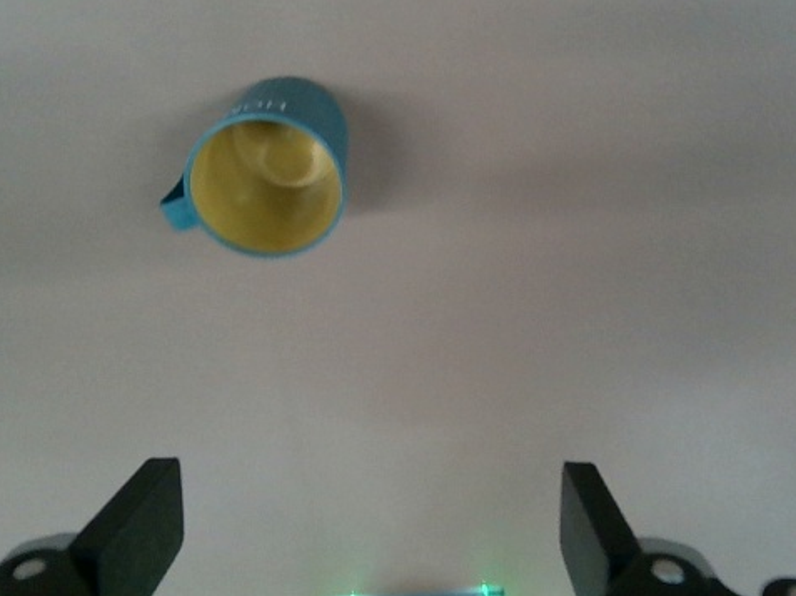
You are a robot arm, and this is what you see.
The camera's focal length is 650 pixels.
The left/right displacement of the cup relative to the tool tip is 9.2 cm left.
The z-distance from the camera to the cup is 43.2 cm.
